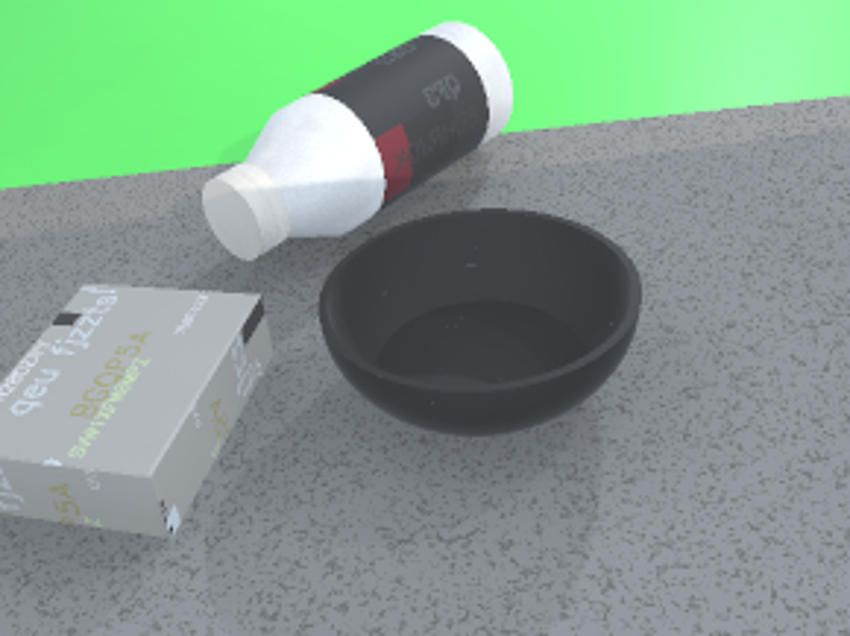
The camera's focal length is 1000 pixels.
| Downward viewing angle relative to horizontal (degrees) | 35° |
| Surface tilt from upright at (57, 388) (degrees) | 90° |
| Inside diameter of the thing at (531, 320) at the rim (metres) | 0.08 m |
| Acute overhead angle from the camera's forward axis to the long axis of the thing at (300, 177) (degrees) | 44° |
